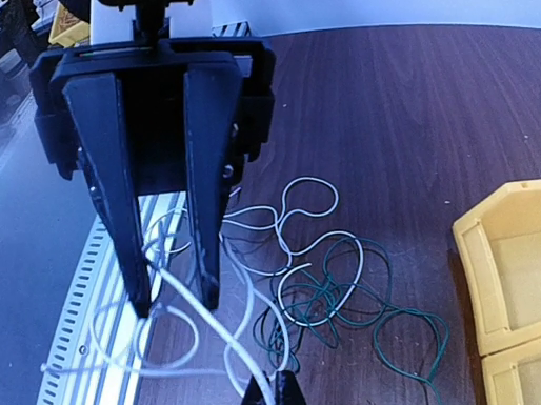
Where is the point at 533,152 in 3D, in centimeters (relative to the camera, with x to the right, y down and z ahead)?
(30.8, -5.8, 33.7)

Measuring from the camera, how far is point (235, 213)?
383 millimetres

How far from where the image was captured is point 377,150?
0.389 meters

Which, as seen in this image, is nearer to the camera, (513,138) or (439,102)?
(513,138)

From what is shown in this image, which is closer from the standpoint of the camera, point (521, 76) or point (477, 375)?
point (477, 375)

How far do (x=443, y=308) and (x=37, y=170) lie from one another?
0.627 metres

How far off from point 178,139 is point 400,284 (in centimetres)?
23.9

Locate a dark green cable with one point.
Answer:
(388, 316)

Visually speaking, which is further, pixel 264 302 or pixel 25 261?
pixel 25 261

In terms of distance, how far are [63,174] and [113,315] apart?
0.243m

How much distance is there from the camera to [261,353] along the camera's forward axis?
11.53 inches

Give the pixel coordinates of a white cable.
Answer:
(200,310)

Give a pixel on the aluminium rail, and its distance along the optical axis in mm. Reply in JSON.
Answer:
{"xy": [102, 295], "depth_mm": 360}

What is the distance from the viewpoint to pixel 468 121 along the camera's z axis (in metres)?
0.384

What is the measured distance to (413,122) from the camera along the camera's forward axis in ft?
1.319

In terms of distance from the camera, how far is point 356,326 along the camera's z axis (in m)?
0.288

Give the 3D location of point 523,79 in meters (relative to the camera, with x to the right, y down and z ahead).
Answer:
(0.365, -0.175, 0.404)

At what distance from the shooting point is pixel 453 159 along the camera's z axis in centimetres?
35.9

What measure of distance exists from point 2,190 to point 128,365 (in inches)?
17.87

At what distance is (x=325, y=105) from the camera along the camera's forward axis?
450 millimetres
